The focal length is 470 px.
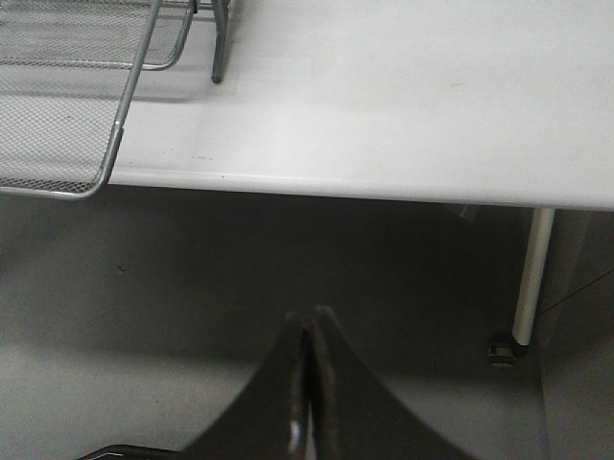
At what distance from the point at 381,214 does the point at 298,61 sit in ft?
2.379

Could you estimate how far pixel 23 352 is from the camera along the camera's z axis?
3.667ft

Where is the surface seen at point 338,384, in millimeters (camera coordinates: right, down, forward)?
(6, 27, 79)

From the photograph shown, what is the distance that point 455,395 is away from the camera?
3.315 ft

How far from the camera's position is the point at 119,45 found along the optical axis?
51.1 cm

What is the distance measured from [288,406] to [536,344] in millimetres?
1046

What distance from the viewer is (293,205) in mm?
1191

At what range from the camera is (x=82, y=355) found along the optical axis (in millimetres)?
1104

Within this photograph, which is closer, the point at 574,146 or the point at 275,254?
the point at 574,146

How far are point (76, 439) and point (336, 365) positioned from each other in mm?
1151

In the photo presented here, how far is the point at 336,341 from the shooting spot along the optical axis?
94 millimetres

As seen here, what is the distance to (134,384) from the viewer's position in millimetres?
1067

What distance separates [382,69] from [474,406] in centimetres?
79.2

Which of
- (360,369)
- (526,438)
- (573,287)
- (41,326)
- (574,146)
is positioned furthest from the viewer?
(41,326)

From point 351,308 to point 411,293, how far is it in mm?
143

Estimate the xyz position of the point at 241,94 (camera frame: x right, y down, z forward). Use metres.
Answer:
(-0.064, -0.128, 0.486)

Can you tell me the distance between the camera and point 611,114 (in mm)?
462

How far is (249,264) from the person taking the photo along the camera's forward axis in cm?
115.8

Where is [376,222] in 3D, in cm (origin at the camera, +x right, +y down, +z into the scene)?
(18.2, 1.0, 118.1)

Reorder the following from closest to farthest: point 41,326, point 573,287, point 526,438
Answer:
point 573,287
point 526,438
point 41,326

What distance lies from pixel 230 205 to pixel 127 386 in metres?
0.481

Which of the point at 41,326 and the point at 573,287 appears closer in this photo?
the point at 573,287

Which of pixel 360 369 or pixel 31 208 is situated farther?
pixel 31 208
